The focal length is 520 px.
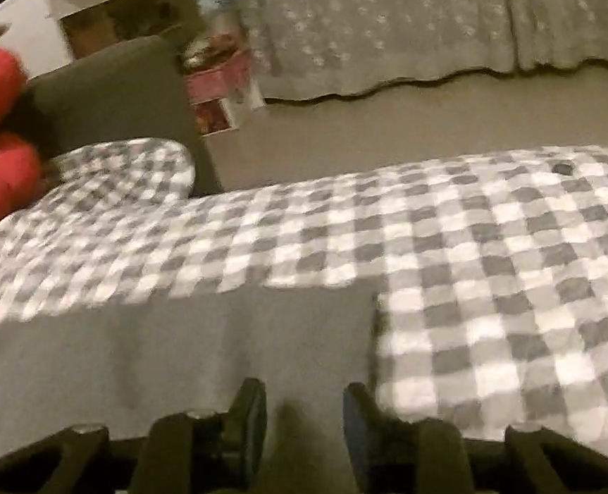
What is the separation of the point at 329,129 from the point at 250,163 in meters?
0.281

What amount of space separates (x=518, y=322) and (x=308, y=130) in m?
1.530

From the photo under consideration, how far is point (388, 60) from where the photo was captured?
1.734 m

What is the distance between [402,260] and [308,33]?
1.655 m

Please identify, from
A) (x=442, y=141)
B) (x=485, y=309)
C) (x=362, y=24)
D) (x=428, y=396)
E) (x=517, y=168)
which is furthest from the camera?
(x=362, y=24)

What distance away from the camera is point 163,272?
1.148ft

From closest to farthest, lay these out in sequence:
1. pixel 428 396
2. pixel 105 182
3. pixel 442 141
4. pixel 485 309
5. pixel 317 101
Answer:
pixel 428 396, pixel 485 309, pixel 105 182, pixel 442 141, pixel 317 101

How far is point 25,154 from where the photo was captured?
0.604 meters

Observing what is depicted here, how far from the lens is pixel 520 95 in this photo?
1.495 meters

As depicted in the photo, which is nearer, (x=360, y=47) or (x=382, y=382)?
(x=382, y=382)

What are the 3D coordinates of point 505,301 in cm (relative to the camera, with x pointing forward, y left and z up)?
(23.5, -9.5, -2.5)

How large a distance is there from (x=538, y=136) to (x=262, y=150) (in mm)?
849

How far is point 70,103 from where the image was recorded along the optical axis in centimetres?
64.2

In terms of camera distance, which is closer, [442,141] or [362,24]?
[442,141]

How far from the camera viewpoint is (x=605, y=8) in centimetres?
137.4

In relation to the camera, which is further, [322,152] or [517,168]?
[322,152]

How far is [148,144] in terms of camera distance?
64.7 cm

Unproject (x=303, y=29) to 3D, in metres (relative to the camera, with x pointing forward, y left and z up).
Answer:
(1.750, 0.002, 0.770)

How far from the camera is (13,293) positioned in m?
0.376

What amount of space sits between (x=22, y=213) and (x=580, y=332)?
56.0cm

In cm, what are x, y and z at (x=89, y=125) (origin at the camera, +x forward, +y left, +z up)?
(65.8, 29.1, 16.8)

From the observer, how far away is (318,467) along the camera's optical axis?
153 millimetres
